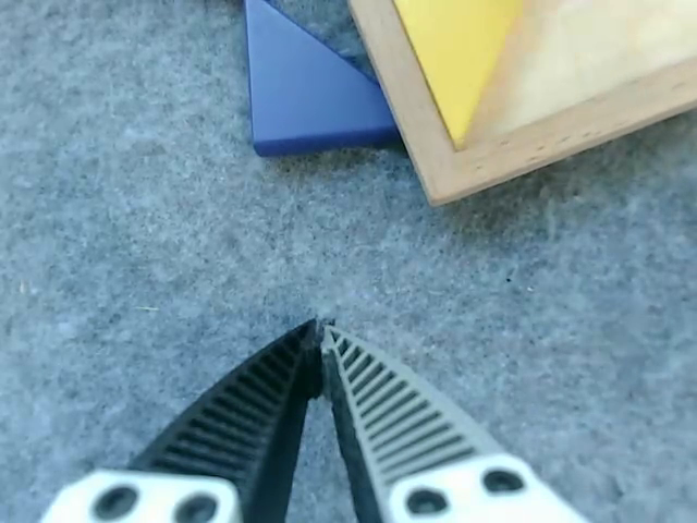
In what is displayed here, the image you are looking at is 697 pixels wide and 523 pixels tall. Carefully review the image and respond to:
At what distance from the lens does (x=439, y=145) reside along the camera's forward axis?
0.12 metres

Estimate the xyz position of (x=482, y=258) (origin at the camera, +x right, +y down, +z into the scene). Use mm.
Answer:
(35, 0, 128)

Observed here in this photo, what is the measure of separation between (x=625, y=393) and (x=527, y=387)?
0.90 inches

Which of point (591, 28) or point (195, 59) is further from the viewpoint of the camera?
point (195, 59)

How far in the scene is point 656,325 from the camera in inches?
4.72

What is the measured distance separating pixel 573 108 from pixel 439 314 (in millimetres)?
59

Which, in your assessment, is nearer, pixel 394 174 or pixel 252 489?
pixel 252 489

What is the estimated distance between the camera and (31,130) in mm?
156

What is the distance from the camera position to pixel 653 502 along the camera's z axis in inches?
4.64

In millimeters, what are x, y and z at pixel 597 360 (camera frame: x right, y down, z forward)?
(61, 25, 122)

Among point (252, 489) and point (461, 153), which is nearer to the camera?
point (252, 489)

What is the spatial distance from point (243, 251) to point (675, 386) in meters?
0.12

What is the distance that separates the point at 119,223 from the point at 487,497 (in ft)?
0.41

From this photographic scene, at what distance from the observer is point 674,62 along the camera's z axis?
0.12 metres

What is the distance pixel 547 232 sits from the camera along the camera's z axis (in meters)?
0.13

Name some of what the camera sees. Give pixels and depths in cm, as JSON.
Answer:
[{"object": "dark blue triangle", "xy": [300, 94], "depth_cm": 13.0}]

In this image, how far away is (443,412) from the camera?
9.1 centimetres

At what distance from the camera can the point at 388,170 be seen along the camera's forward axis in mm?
134
